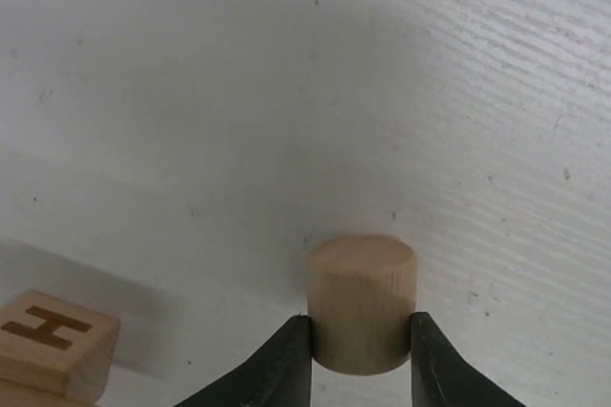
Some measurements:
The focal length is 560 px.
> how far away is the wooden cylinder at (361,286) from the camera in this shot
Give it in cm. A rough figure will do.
14
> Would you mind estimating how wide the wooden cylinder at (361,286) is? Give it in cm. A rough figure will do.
3
